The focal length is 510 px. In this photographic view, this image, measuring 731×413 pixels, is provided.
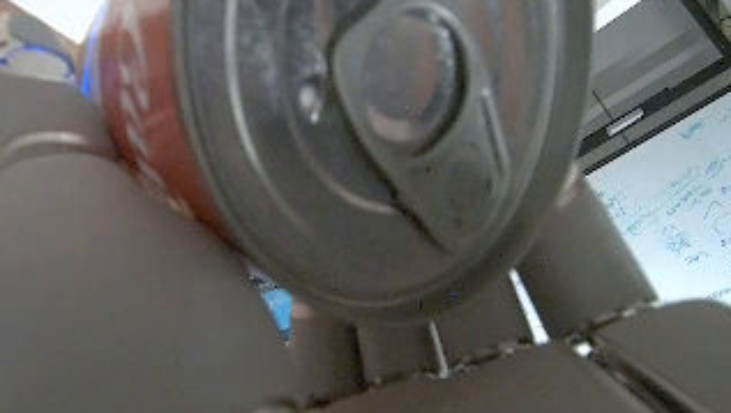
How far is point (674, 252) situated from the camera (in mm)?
2036

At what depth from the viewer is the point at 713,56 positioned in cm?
214.6

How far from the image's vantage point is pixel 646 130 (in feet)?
6.93

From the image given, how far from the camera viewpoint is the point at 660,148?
6.818 ft

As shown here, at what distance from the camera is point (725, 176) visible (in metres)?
2.03

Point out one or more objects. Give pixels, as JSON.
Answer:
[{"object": "silver pull-tab lid", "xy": [379, 56]}]

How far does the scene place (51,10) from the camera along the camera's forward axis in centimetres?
22.5
